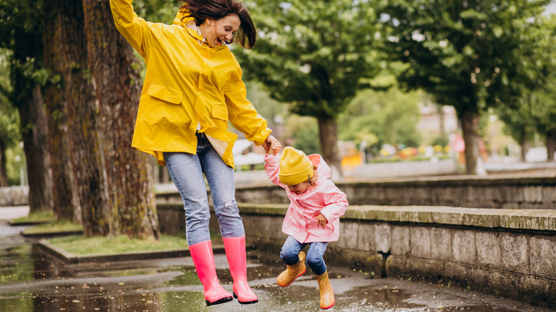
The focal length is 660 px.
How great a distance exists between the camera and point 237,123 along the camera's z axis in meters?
4.58

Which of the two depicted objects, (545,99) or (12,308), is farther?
(545,99)

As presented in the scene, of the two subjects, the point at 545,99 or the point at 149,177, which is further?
the point at 545,99

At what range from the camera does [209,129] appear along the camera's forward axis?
425 cm

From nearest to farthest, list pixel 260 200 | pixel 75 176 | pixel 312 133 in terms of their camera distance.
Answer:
pixel 75 176 < pixel 260 200 < pixel 312 133

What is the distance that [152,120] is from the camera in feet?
13.4

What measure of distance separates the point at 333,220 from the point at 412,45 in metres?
23.1

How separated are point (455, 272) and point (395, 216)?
972mm

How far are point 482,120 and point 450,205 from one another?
215ft

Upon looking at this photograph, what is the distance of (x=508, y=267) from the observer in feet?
17.8

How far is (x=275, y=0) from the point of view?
1110 inches

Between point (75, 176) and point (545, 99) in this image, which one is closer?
point (75, 176)

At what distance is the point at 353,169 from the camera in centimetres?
4781

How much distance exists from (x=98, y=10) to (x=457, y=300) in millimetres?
7021

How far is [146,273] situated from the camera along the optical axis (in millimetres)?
7754

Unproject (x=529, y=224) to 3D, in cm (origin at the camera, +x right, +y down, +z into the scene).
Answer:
(196, 53, 509)

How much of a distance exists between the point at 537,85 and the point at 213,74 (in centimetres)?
2553

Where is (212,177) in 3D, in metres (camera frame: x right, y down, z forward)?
(-0.44, 0.14, 4.36)

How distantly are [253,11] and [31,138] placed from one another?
35.5 feet

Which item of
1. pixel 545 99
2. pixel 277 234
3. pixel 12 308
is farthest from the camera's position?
pixel 545 99

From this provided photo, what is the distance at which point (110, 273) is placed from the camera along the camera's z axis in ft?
25.9

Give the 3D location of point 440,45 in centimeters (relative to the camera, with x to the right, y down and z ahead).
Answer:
(640, -438, 2591)

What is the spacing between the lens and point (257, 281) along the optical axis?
684 centimetres
